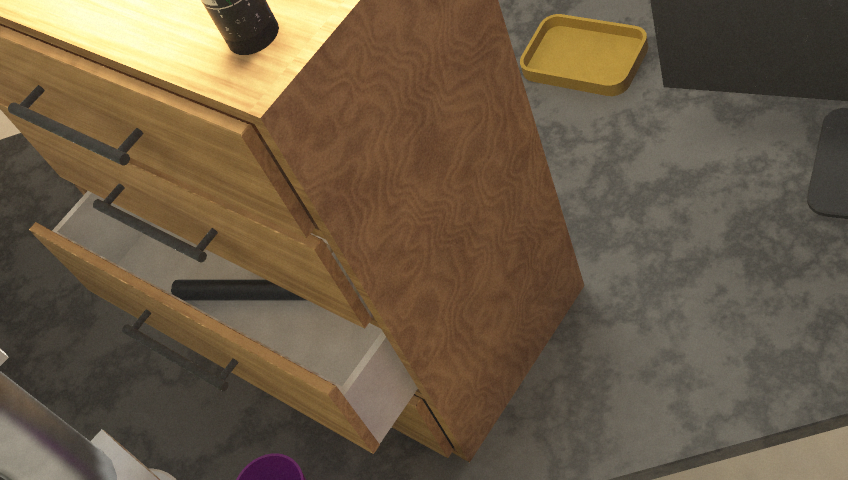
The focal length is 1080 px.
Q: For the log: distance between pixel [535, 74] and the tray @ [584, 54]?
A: 0.08 m
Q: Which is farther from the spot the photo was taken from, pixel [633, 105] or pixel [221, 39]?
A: Pixel [633, 105]
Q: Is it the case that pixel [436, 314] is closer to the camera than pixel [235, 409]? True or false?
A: True
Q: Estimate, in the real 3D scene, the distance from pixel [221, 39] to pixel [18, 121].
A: 0.43 m
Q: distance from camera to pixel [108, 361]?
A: 1.51 m
